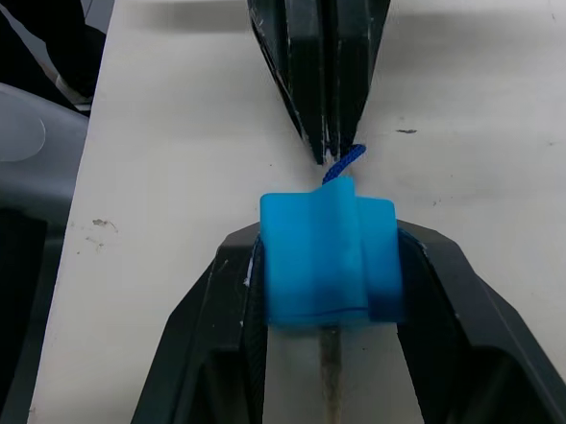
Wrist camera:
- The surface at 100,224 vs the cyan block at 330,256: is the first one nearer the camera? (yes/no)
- no
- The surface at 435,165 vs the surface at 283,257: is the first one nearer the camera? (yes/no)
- no
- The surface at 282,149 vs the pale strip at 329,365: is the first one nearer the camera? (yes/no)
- no
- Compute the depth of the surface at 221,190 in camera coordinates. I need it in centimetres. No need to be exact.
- 11 cm
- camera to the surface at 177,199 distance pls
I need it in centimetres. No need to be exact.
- 11 cm
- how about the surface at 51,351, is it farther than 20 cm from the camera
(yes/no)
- no
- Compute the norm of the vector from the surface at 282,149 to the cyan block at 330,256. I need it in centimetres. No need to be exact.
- 5 cm
